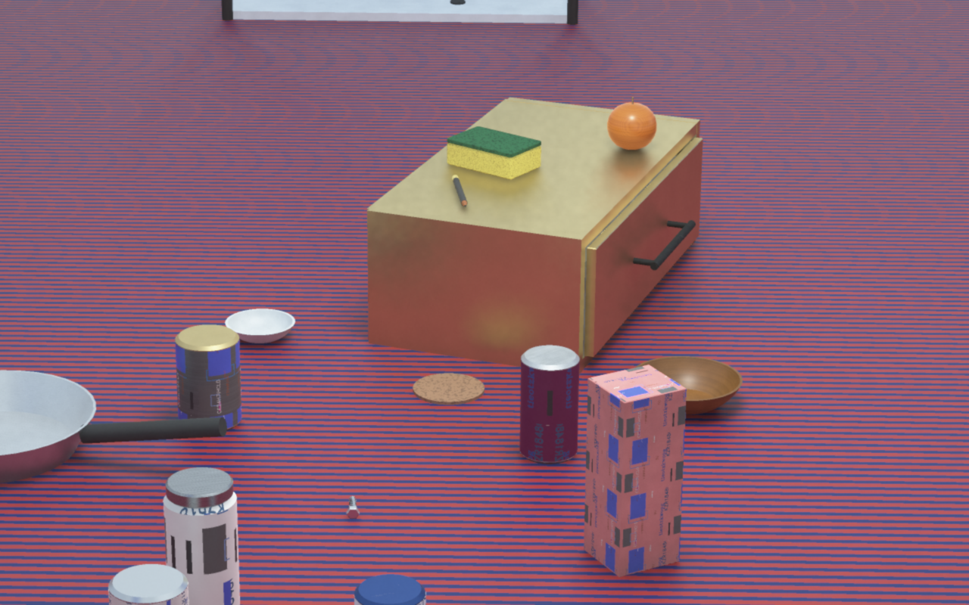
Question: Give me the depth of the bolt @ x=353, y=508.
Answer: 2.72 m

Question: distance from the sponge @ x=493, y=152 to the bowl @ x=260, y=324?
Answer: 0.37 m

Question: what is distance of the bowl @ x=260, y=324 to the camera
Answer: 3.22 m

Question: Compare the depth of the sponge @ x=493, y=152 and the point at x=785, y=556. Which is farther?
Answer: The sponge @ x=493, y=152

Question: Is the point at x=652, y=442 further away from the camera than the point at x=564, y=343?
Answer: No

Question: From the camera's viewpoint, is the point at x=683, y=199 closer in than the can @ x=549, y=404?
Answer: No

Question: please estimate depth for the point at x=961, y=457
Answer: 2.88 m

